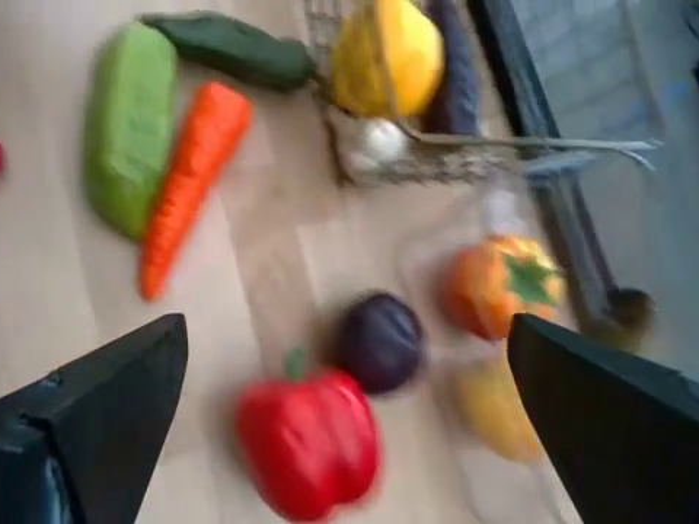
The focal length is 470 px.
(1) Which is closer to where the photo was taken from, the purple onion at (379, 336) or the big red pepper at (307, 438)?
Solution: the big red pepper
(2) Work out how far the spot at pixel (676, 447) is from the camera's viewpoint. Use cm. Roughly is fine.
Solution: roughly 7cm
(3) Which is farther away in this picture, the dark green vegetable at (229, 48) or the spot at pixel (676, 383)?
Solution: the dark green vegetable at (229, 48)
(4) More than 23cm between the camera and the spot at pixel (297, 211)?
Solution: yes
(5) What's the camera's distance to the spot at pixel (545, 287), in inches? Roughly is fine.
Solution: roughly 14in
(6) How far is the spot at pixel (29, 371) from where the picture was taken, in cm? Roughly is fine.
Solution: roughly 24cm
